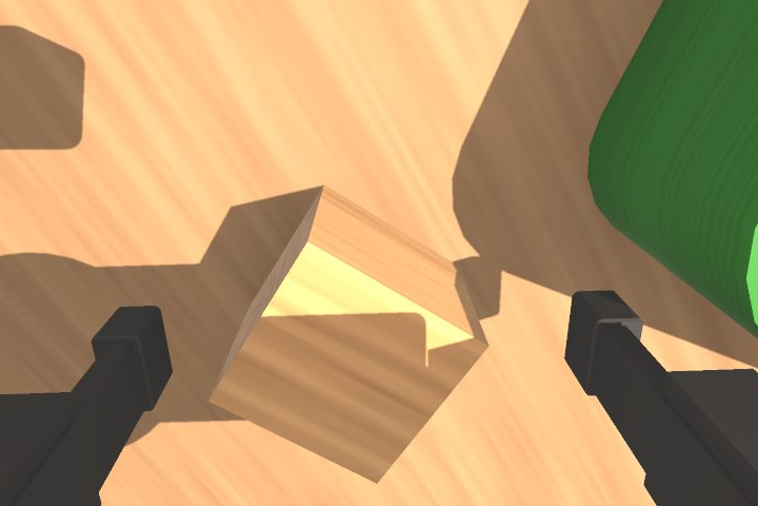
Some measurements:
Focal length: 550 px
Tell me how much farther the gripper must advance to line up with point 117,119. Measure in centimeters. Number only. 3.8
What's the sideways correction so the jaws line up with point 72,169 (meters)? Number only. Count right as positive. -0.083
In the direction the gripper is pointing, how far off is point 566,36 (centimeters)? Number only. 3.6
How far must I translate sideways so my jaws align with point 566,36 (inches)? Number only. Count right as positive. 2.1
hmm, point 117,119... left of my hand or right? left
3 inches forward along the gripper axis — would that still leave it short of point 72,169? no
